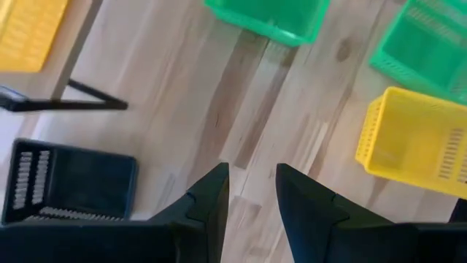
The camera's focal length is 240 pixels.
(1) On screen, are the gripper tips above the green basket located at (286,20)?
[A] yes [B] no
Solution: B
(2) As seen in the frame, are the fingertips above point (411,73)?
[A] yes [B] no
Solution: B
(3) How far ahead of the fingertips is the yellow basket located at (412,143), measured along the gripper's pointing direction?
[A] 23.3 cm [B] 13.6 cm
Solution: A
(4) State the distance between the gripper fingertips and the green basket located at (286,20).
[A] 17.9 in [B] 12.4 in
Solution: B
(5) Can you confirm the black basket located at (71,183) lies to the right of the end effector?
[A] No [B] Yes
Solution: A
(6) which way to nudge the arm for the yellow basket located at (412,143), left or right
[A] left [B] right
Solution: B
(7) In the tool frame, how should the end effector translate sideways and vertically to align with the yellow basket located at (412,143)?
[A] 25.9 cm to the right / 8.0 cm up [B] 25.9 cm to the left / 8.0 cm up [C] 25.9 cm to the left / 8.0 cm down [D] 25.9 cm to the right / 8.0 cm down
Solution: D
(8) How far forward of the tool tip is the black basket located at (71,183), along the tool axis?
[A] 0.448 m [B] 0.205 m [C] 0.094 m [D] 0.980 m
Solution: B
